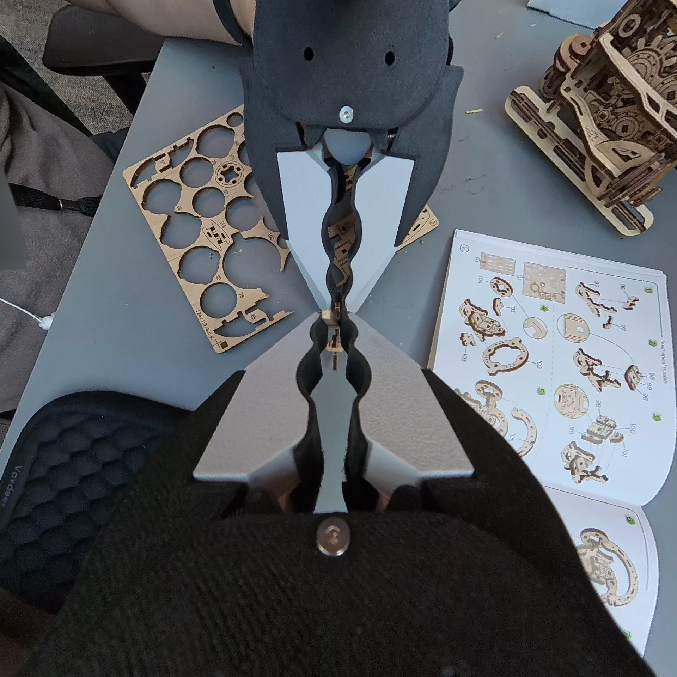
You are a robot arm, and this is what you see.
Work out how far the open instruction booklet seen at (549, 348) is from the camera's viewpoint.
Approximately 17.9 cm
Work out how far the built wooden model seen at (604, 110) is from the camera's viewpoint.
Approximately 17.2 cm
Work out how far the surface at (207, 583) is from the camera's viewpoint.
Approximately 4.5 cm
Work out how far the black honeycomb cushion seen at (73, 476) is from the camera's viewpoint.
Approximately 17.6 cm
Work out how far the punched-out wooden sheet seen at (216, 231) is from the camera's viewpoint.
Approximately 20.9 cm
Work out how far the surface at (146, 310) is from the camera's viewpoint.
Approximately 20.8 cm
